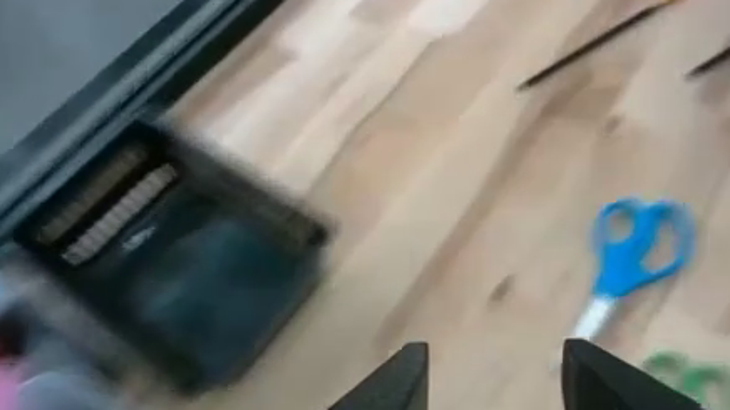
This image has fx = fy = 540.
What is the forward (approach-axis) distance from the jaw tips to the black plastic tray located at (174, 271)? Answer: Looks like 21.4 centimetres.
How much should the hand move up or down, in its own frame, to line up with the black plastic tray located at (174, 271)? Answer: Shift 6.0 centimetres down.
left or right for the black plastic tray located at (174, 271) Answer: From what I can see, left.
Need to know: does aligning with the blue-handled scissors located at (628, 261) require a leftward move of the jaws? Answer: No
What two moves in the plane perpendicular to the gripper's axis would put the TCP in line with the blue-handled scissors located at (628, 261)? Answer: Shift 9.7 centimetres right and 5.1 centimetres down.
